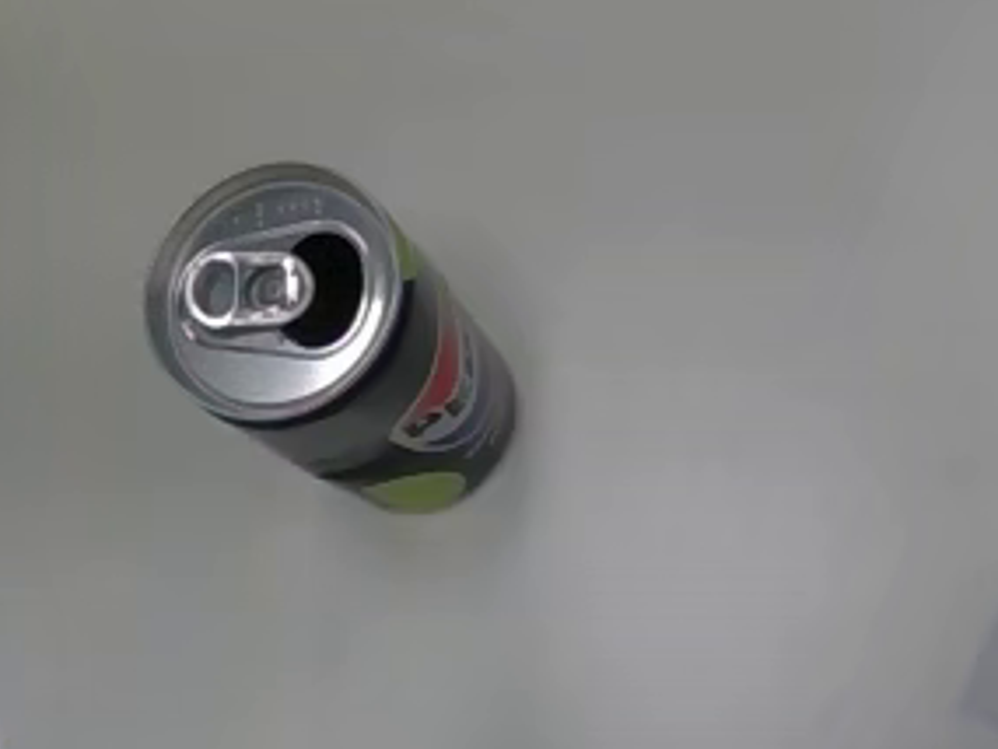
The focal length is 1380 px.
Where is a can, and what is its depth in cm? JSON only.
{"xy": [309, 313], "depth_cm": 26.2}
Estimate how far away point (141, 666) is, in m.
0.35
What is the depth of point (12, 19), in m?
0.43
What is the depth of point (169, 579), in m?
0.36
